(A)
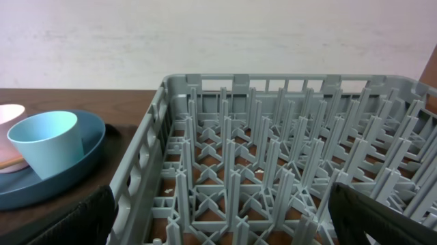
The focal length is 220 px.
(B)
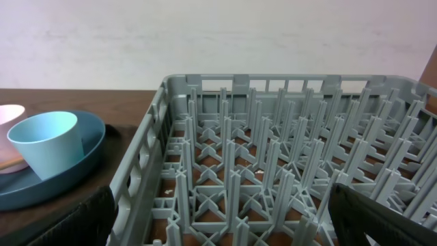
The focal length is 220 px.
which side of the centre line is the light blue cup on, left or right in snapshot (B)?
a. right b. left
b
